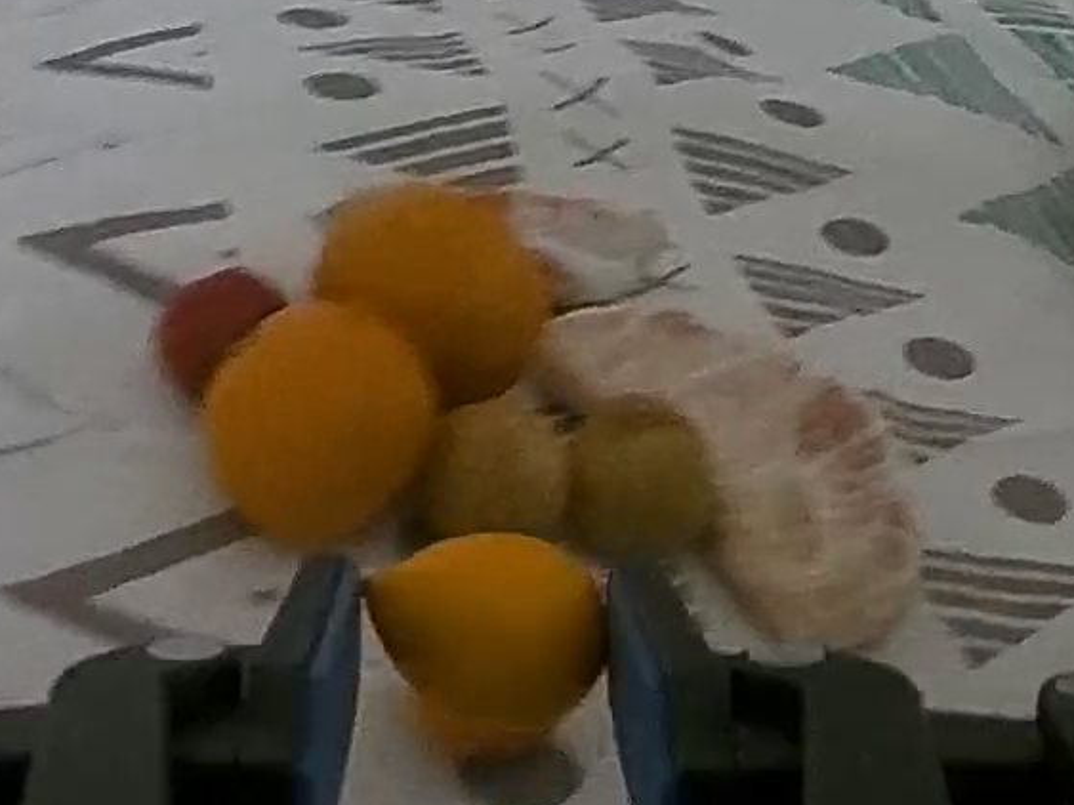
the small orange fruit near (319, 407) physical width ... 3.8 cm
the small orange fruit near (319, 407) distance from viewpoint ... 21.9 cm
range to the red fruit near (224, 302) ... 24.9 cm
